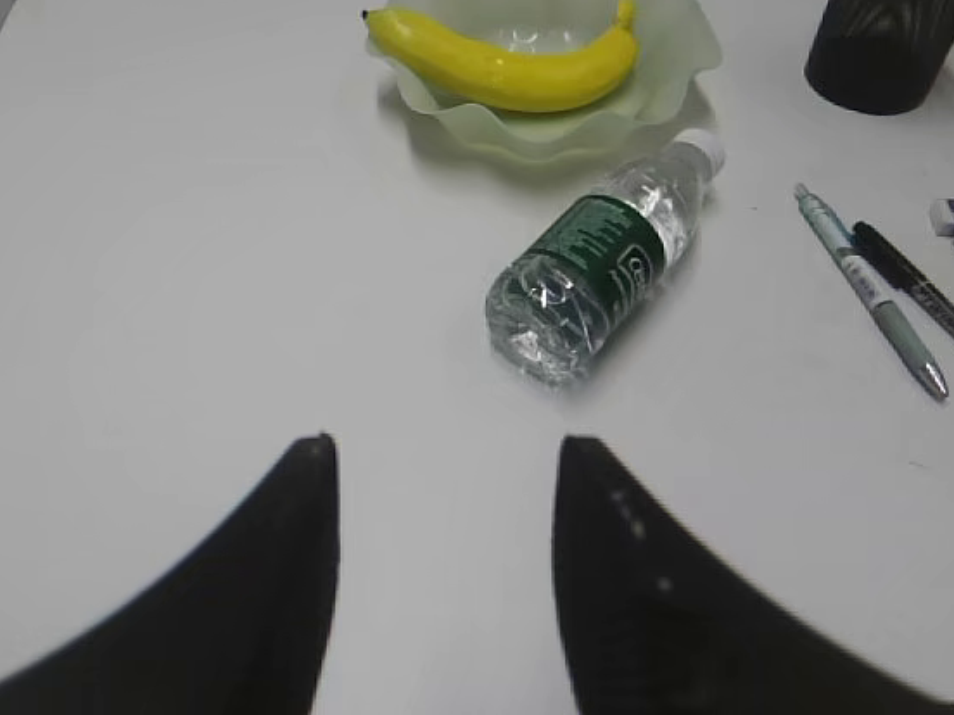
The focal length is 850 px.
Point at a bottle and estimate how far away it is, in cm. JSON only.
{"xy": [591, 266], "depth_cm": 40.0}
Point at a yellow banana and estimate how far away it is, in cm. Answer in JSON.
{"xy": [534, 83], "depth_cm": 53.1}
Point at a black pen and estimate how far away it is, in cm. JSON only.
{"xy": [903, 275], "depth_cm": 45.2}
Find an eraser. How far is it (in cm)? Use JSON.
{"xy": [953, 218], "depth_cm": 47.4}
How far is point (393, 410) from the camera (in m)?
0.41
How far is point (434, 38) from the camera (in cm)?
52.7
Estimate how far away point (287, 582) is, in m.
0.09
